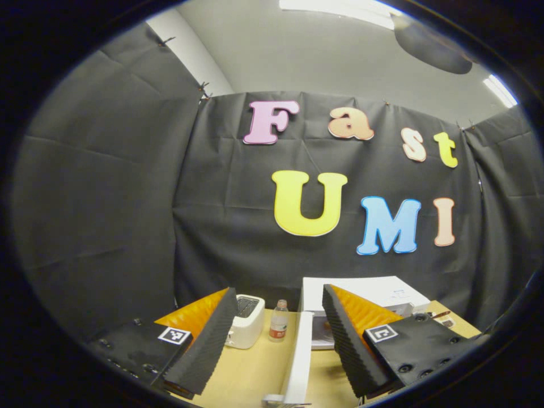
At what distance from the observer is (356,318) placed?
85mm

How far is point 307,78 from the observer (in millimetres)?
1839

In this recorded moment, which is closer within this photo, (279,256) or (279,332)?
(279,332)

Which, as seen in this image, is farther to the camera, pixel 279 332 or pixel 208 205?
pixel 208 205

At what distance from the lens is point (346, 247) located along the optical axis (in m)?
0.776

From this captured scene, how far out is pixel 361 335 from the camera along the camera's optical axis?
0.217 feet

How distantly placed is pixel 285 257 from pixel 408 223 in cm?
66.6

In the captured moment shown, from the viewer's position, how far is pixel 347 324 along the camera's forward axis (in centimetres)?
7.9

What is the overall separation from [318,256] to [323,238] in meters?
0.098

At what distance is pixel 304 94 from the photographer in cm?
95.6

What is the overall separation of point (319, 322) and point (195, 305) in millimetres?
688

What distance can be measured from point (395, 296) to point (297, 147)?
0.880 metres

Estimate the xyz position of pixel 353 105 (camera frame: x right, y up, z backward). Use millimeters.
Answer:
(507, 714, -899)

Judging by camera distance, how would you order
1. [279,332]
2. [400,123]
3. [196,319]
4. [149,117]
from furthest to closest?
1. [400,123]
2. [149,117]
3. [279,332]
4. [196,319]

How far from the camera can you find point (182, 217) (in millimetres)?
832

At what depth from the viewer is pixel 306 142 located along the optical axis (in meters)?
0.896

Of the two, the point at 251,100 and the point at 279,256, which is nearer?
the point at 279,256

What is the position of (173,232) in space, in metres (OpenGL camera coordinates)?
(-0.498, -0.157, -0.811)

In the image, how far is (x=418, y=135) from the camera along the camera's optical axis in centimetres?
78.5

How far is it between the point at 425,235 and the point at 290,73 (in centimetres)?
251.6

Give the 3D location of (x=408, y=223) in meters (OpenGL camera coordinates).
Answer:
(0.710, -0.111, -0.743)

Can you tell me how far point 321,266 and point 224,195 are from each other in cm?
59.4

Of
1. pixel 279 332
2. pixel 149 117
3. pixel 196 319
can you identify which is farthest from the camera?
pixel 149 117
